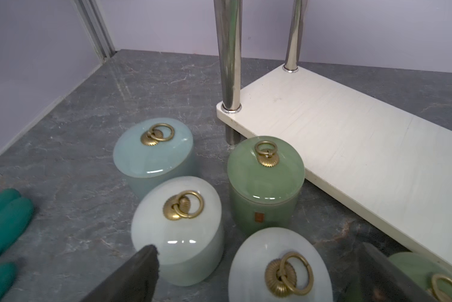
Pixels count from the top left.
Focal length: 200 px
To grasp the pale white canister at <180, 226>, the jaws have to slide left.
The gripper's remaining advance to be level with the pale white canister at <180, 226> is 0.051 m.
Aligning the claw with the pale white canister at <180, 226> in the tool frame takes 0.057 m to the left and 0.040 m down.
